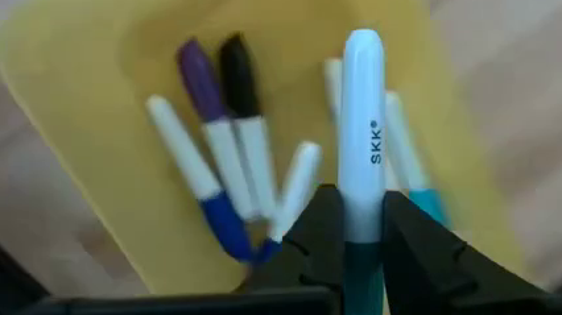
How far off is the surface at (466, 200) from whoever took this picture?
221 millimeters from the camera.
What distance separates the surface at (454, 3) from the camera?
I'd estimate 192 millimeters.
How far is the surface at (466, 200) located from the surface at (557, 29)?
That's roughly 99 millimeters.
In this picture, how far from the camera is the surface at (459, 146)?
I'd estimate 212 millimeters.
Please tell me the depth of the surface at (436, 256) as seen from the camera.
That's 69 millimeters.
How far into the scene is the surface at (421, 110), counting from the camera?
Approximately 206 millimeters.
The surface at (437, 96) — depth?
I'd estimate 205 millimeters.
